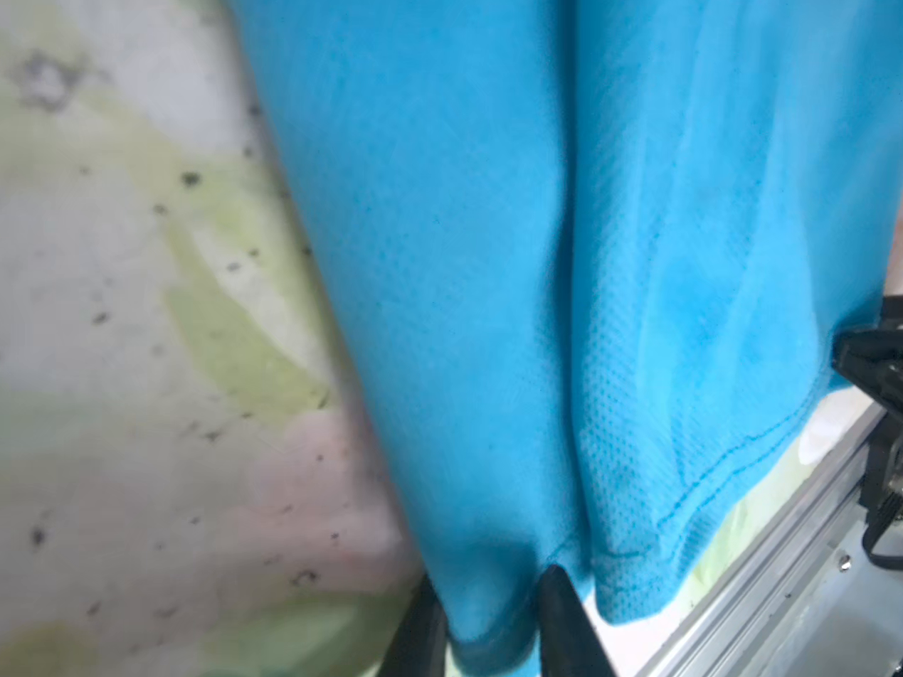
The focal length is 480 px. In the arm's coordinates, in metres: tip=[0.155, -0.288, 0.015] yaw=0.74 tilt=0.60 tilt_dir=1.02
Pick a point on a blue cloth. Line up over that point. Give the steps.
Blue cloth: at (594, 116)
Where the gripper would land: (490, 601)
Error right in the picture: about 0.013 m
Error up in the picture: about 0.082 m
Picture right, in the arm's axes = (cos(yaw), sin(yaw)) = (cos(0.74), sin(0.74)) = (0.738, 0.674)
Picture up, in the arm's axes = (-sin(yaw), cos(yaw)) = (-0.674, 0.738)
Move = error right * picture right + error up * picture up = 0.013 * (0.738, 0.674) + 0.082 * (-0.674, 0.738) = (-0.046, 0.069) m
New position = tip + move = (0.155, -0.288) + (-0.046, 0.069) = (0.109, -0.219) m
Distance to move = sqrt((-0.046)^2 + 0.069^2) = 0.083 m
Lined up before moving (within 0.02 m)? 0.083 >= 0.02, so no
